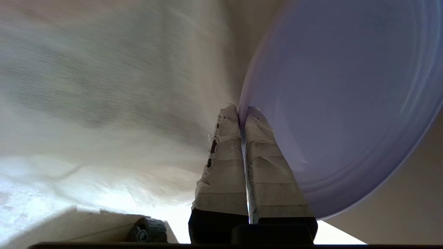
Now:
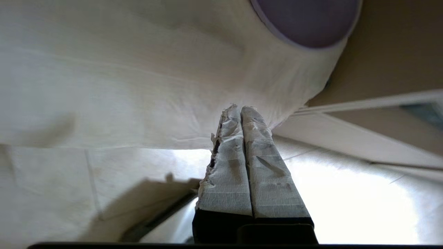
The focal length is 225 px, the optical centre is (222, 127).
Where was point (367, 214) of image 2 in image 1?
out of view
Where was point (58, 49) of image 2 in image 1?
out of view
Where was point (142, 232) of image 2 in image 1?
out of view
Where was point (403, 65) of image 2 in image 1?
[413, 218]
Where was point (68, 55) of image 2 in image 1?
out of view
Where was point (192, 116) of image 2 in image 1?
[124, 211]
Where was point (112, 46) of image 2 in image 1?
out of view
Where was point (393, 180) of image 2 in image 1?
hidden
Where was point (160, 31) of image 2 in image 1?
[70, 128]
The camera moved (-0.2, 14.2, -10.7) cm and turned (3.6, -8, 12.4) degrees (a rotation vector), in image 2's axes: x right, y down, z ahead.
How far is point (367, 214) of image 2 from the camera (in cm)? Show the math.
Match in image 1: out of view, so can't triangulate
Depth ≈ 119.5 cm
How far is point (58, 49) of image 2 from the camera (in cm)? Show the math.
Match in image 1: out of view, so can't triangulate
Depth ≈ 24.0 cm
